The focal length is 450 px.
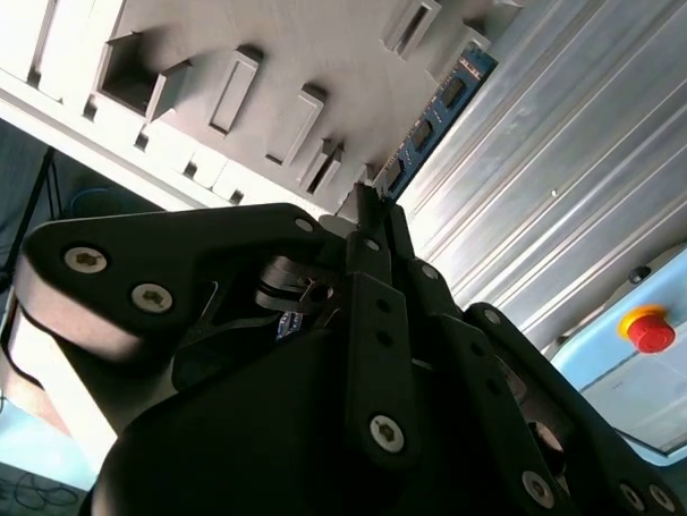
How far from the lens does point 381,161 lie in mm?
324

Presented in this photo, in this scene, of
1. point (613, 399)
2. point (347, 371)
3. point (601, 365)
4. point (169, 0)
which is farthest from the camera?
point (613, 399)

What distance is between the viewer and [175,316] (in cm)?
7.4

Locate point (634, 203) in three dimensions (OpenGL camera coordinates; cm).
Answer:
(22.1, 4.1, -33.9)

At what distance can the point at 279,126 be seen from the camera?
304 mm

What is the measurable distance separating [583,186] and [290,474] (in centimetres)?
34.0

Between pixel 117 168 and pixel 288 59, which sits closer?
pixel 288 59

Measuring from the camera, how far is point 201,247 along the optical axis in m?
0.091

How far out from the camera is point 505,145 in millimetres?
319

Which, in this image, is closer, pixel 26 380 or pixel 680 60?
pixel 26 380

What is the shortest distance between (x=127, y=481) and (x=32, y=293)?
0.121 ft

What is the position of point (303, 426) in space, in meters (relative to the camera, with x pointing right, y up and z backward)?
(-0.006, -0.026, -0.070)

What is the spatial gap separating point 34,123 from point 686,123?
463mm

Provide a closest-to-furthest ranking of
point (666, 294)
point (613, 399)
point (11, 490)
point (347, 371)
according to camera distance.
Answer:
point (347, 371) < point (666, 294) < point (613, 399) < point (11, 490)

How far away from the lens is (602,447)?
0.093 meters

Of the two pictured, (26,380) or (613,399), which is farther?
(613,399)

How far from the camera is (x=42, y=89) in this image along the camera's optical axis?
30.9cm

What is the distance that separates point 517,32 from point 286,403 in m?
0.289

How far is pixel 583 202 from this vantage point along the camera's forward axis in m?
0.341

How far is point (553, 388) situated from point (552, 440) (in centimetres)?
1.2

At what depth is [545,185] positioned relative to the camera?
334mm

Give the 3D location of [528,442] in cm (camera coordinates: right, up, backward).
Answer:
(3.2, -3.2, -7.9)

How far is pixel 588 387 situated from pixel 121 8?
0.467 meters
